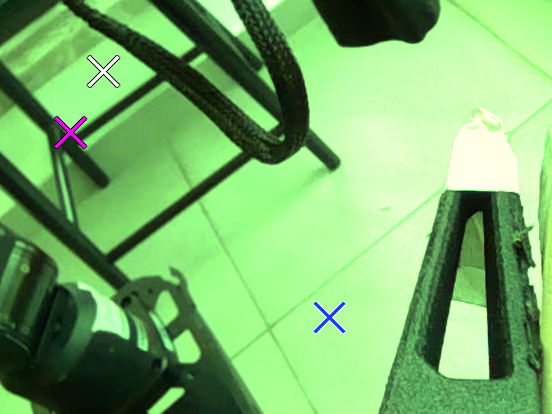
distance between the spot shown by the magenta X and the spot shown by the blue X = 0.8 m
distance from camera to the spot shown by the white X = 1.7 m
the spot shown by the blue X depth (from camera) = 1.3 m
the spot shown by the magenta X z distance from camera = 1.7 m
